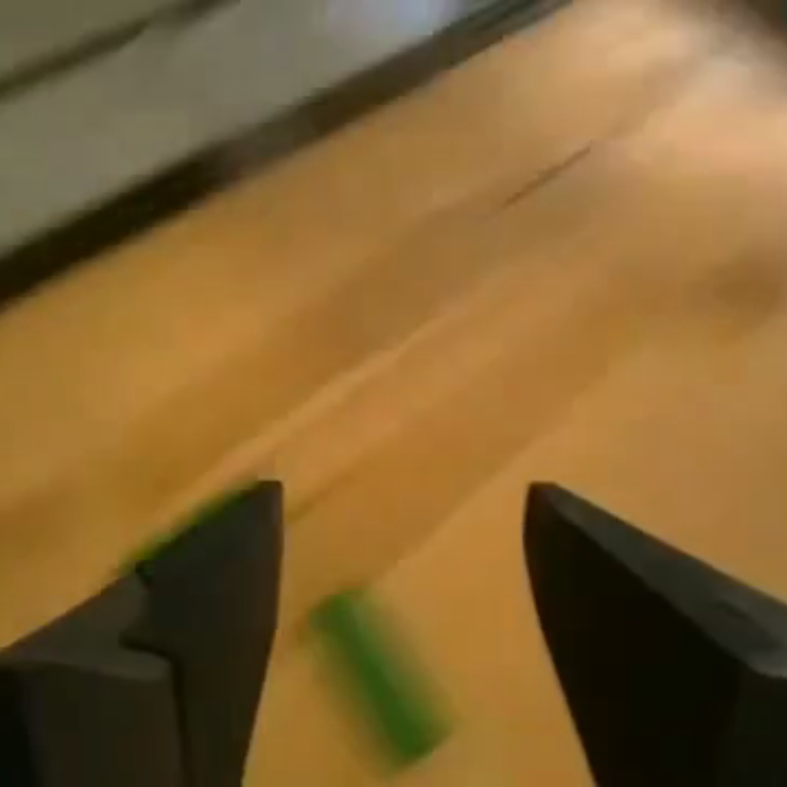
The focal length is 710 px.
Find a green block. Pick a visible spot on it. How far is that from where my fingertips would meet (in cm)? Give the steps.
Where the fingertips would meet: at (400, 523), depth ≈ 11.0 cm
Green block: at (383, 665), depth ≈ 32.3 cm
Ahead = object depth − fingertip depth = 32.3 − 11.0 = 21.3 cm
Right of the fingertips ≈ 1.2 cm
Down from the fingertips ≈ 10.3 cm
Distance = √(ahead² + right² + down²) = √(21.3² + 1.2² + 10.3²) = 23.7 cm
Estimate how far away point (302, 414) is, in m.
0.385
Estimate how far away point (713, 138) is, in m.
0.555
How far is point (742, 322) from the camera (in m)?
0.461
